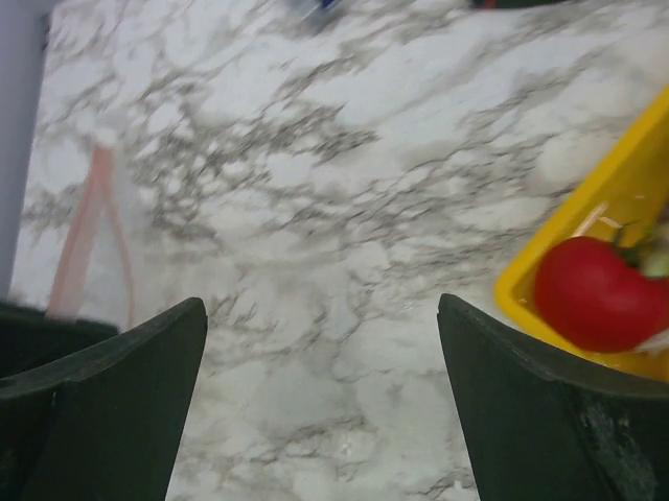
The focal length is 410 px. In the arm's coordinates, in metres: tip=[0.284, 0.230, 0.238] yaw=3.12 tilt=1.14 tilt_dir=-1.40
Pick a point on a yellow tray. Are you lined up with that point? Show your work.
Yellow tray: pixel (625, 190)
Spot straight below the gripper: (434, 330)
Offset right in the picture ≈ 0.149 m
Offset up in the picture ≈ 0.095 m
Picture right, in the arm's axes = (cos(yaw), sin(yaw)) = (cos(3.12), sin(3.12)) = (-1.000, 0.022)
Picture up, in the arm's axes = (-sin(yaw), cos(yaw)) = (-0.022, -1.000)
Move = offset right * picture right + offset up * picture up = 0.149 * (-1.000, 0.022) + 0.095 * (-0.022, -1.000) = (-0.151, -0.092) m
New position = tip + move = (0.284, 0.230) + (-0.151, -0.092) = (0.133, 0.138) m
Distance to move = sqrt((-0.151)^2 + (-0.092)^2) = 0.177 m
Lined up (within 0.02 m)? 0.177 >= 0.02, so no
